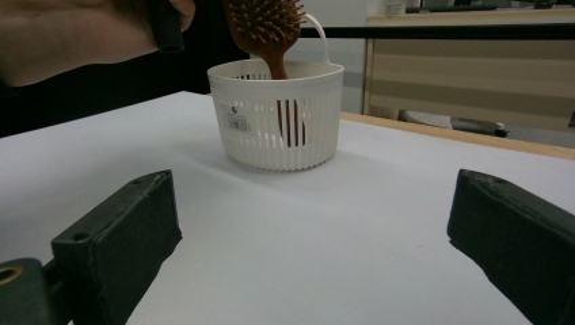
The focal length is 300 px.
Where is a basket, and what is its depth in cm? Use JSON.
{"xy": [278, 114], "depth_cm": 29.1}
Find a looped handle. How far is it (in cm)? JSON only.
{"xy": [308, 16], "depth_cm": 33.9}
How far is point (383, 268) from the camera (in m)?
0.201
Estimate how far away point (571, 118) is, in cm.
107.4
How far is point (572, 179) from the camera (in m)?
0.290
